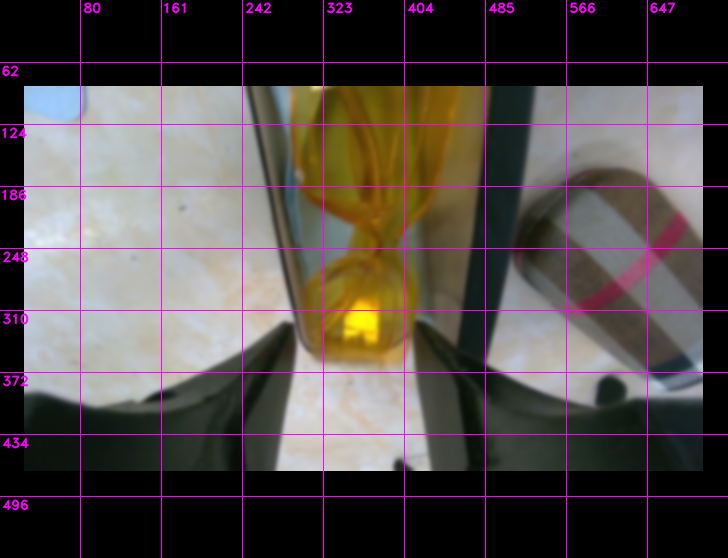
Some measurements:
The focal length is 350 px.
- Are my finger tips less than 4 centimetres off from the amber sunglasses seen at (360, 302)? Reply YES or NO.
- YES
